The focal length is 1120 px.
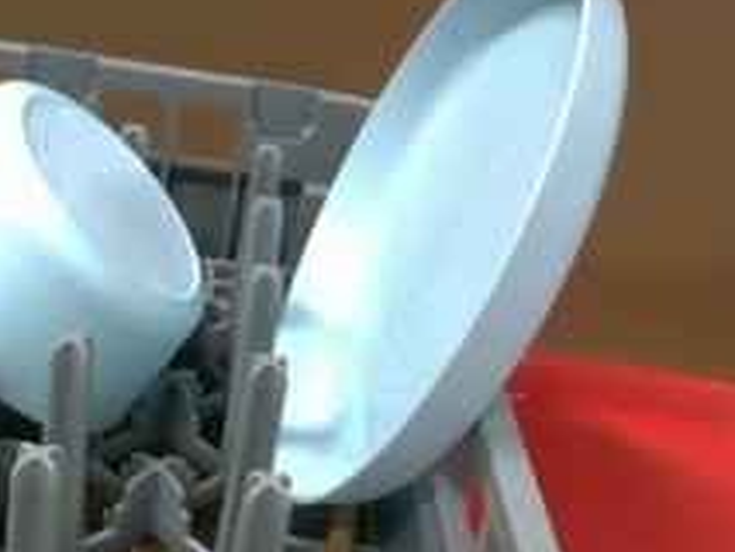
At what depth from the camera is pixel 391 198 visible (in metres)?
0.408

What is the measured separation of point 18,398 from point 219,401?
10.2cm

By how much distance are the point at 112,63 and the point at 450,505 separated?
10.26 inches

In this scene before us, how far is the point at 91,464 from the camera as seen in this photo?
0.359 m

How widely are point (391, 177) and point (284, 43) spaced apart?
0.710ft

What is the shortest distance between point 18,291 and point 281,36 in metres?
0.322

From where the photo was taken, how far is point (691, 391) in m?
0.493

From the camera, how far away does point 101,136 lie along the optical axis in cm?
37.4

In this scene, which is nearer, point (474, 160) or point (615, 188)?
point (474, 160)

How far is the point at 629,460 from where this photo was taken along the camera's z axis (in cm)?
45.4

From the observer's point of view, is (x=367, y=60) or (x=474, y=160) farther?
(x=367, y=60)

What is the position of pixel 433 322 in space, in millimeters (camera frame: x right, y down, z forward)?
(20, 15, 348)

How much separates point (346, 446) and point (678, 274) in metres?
0.344

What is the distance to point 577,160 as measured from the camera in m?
0.260

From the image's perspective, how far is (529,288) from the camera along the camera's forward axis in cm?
26.1

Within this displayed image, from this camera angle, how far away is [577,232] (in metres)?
0.262

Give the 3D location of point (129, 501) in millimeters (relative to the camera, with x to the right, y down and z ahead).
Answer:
(-72, 69, 335)

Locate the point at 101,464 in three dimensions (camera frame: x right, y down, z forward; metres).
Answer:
(-0.087, 0.062, 0.360)

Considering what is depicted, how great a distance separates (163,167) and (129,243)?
0.153 metres

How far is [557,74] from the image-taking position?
1.112 ft
